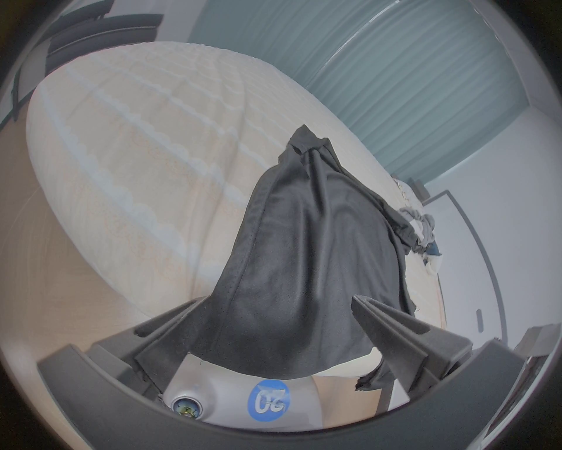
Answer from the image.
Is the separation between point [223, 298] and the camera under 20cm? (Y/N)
Y

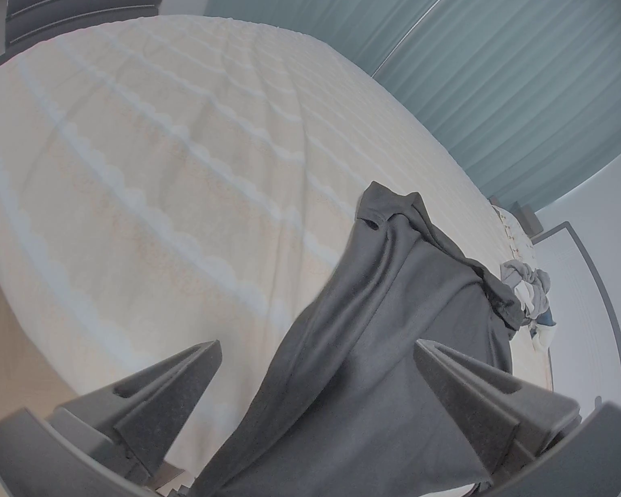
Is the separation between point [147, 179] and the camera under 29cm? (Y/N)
Y

